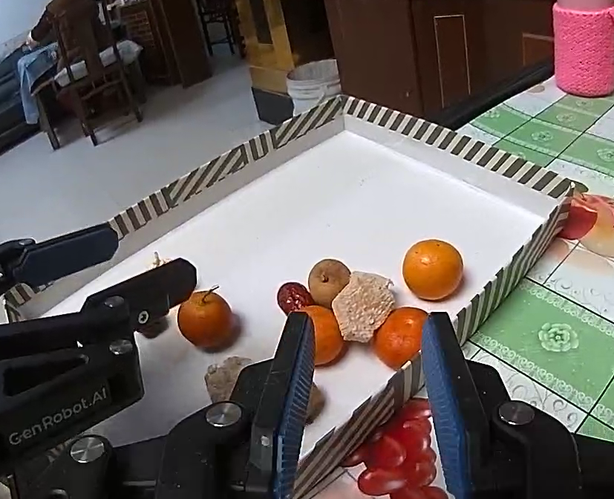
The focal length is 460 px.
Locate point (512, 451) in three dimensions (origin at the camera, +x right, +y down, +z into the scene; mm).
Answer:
(35, 37, 70)

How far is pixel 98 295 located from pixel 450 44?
1.484 metres

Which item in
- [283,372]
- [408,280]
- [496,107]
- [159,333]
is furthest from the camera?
[496,107]

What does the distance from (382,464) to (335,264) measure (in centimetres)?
11.4

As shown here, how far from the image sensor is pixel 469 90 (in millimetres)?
1445

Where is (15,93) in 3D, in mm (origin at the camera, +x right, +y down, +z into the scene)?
(-2885, -1412, 3612)

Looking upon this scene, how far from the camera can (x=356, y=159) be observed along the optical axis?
0.375 meters

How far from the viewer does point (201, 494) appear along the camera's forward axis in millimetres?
64

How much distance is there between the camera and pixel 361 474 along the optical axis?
0.188 m

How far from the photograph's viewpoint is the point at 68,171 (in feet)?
8.797

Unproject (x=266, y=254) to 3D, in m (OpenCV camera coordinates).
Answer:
(-0.027, 0.003, 0.309)

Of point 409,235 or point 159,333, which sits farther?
point 409,235

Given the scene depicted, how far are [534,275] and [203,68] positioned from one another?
12.350 feet

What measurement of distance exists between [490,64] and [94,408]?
1555mm

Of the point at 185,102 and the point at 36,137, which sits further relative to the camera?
the point at 36,137

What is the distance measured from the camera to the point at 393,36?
1401 mm

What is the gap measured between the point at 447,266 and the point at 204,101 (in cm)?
311.4

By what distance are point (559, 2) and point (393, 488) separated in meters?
0.483

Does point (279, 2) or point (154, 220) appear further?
point (279, 2)

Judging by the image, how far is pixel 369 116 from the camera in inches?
14.88

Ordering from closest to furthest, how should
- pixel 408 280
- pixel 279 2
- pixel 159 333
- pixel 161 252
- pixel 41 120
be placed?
1. pixel 408 280
2. pixel 159 333
3. pixel 161 252
4. pixel 279 2
5. pixel 41 120

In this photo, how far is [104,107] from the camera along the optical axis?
123.01 inches

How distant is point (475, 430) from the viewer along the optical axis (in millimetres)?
73
